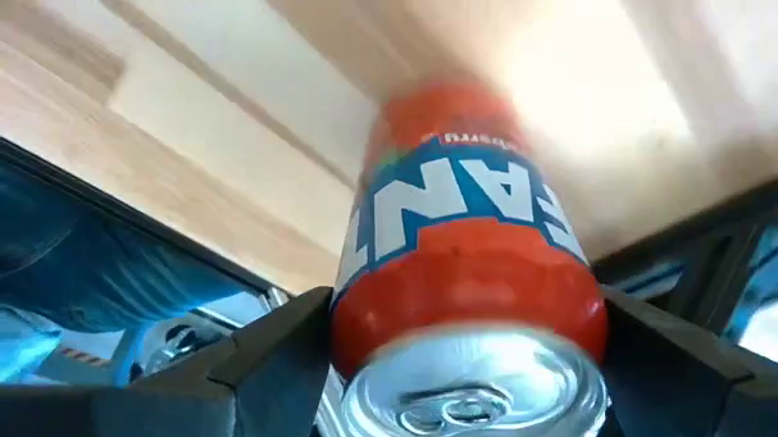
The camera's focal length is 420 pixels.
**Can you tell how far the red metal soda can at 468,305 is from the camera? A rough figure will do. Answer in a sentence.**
The red metal soda can at 468,305 sits about 73 millimetres away.

